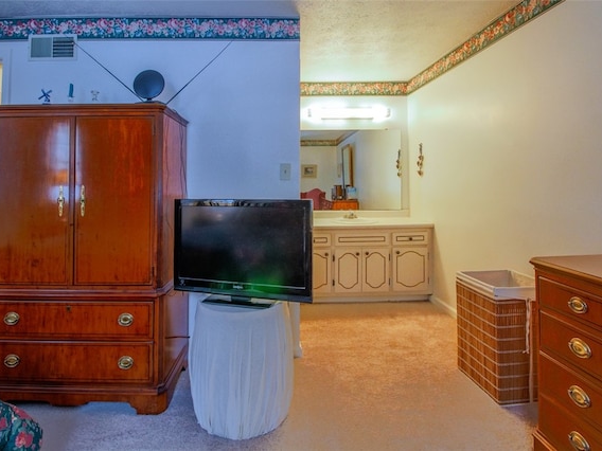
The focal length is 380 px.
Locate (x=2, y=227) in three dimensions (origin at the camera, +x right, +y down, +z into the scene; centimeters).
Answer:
(-156, 1, 203)

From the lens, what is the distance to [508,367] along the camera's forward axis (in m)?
2.03

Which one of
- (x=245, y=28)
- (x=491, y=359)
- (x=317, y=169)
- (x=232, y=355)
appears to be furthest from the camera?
(x=317, y=169)

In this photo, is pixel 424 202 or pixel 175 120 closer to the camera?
pixel 175 120

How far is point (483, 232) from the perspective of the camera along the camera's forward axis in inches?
114

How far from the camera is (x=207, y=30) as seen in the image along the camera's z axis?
101 inches

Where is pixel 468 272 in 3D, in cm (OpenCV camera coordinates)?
(111, 31, 246)

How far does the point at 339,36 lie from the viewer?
9.44 feet

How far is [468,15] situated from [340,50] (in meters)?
1.01

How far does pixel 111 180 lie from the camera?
6.62 feet

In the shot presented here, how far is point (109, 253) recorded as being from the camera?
202 centimetres

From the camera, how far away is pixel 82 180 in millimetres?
2023

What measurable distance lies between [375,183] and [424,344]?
1982 millimetres

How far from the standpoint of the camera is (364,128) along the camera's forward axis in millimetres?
4230

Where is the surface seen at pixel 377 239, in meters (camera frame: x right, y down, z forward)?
(0.77, 0.14, 3.74)

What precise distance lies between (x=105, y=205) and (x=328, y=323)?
6.69 ft

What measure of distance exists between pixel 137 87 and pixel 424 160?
2.78m

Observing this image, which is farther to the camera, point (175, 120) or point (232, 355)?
point (175, 120)

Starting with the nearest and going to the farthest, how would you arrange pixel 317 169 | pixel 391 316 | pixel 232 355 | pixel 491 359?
pixel 232 355, pixel 491 359, pixel 391 316, pixel 317 169

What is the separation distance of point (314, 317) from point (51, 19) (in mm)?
2994

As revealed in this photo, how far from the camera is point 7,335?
2.03m

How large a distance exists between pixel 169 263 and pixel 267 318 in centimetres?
76

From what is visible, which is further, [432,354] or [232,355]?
[432,354]
